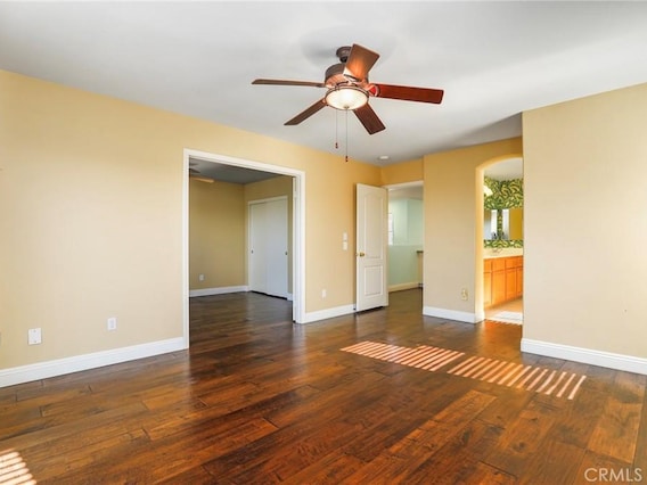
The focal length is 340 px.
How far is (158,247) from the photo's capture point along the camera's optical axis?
357 centimetres

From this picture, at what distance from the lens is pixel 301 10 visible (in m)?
1.98

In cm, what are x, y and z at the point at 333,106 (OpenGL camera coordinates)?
(7, 99, -244)

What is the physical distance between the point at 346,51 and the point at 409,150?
291 cm

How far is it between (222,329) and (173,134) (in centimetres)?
247

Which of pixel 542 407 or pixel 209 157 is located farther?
pixel 209 157

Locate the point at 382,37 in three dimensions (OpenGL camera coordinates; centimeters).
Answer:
(39, 136, -221)

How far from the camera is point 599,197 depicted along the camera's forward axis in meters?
3.01

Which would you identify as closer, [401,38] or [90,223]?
[401,38]

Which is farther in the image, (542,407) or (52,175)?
(52,175)

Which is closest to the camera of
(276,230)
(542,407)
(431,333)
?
(542,407)

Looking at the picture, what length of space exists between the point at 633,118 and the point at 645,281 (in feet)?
4.68

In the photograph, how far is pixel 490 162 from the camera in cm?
459

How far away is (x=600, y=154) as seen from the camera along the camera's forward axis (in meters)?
3.01

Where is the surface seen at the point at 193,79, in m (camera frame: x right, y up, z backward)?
(-1.09, 1.37, -2.88)

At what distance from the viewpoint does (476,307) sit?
4766mm

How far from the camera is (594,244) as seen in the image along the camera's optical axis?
3.05 metres

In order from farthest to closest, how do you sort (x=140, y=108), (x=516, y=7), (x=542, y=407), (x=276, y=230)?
(x=276, y=230)
(x=140, y=108)
(x=542, y=407)
(x=516, y=7)

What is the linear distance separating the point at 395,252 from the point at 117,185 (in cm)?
614

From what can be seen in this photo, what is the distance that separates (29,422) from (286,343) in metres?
2.19

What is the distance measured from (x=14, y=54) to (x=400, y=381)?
384cm

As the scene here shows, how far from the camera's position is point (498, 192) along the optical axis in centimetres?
710

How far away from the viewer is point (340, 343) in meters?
3.87
